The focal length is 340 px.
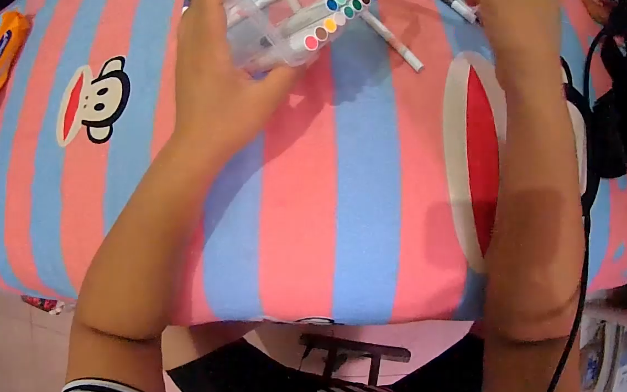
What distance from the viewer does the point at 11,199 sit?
0.30m

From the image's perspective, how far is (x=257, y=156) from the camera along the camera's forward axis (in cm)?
29.1

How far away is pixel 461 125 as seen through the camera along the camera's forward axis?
27.0 cm

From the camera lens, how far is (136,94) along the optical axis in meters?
0.31

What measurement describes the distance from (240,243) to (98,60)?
28.3 centimetres

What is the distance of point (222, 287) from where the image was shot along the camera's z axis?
290 millimetres

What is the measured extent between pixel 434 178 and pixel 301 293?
5.92 inches

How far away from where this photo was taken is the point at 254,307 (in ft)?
0.98

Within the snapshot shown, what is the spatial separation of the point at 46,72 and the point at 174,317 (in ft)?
1.19

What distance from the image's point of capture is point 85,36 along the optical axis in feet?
1.08

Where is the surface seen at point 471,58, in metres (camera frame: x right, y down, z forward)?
(0.153, -0.125, 0.277)

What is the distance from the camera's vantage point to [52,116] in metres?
0.31

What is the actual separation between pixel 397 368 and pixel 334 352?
6.86 inches

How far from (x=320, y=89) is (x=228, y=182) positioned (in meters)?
0.11

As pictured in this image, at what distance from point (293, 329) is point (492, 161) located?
2.566ft

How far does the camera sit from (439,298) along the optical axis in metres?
0.28

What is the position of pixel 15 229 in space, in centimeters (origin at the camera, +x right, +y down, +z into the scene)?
(-36.1, 4.6, 29.9)

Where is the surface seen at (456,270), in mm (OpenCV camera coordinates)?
(125, 63, 271)
